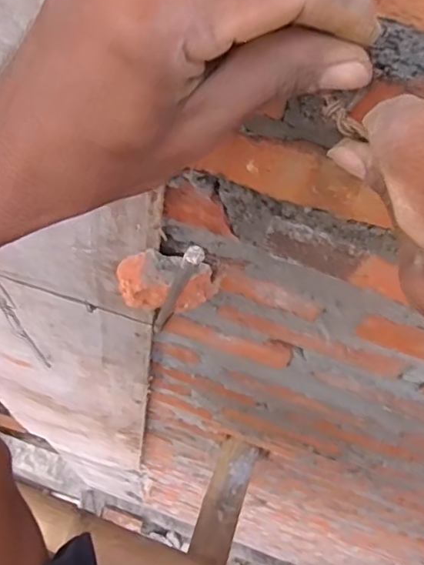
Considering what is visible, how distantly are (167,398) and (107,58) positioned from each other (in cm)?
63.4

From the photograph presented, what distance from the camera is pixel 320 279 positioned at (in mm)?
367

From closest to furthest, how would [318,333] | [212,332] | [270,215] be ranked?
[270,215] < [318,333] < [212,332]

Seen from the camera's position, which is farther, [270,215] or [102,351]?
[102,351]

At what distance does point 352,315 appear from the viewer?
0.40m

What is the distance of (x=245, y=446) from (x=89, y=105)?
0.76 m

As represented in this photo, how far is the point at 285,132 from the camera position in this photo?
0.27 meters

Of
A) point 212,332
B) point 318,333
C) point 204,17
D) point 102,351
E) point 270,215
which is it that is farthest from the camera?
point 102,351

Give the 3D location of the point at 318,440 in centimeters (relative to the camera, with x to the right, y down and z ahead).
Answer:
(12.8, 19.4, 68.6)

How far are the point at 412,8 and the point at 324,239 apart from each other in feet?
0.49

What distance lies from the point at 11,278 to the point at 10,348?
10.69 inches

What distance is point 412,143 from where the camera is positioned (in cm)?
16.7

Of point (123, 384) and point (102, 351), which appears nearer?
point (102, 351)

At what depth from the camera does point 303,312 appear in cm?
40.8

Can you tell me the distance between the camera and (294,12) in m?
0.15

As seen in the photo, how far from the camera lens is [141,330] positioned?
1.716 ft

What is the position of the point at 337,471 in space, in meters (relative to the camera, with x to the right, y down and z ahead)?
(0.178, 0.275, 0.816)

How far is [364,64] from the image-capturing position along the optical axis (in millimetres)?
181

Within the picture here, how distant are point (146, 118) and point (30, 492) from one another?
0.67 m

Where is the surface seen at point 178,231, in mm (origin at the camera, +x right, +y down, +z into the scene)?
(-24, -34, 372)

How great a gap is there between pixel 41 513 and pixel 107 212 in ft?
1.63

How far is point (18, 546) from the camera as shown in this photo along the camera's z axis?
0.41m
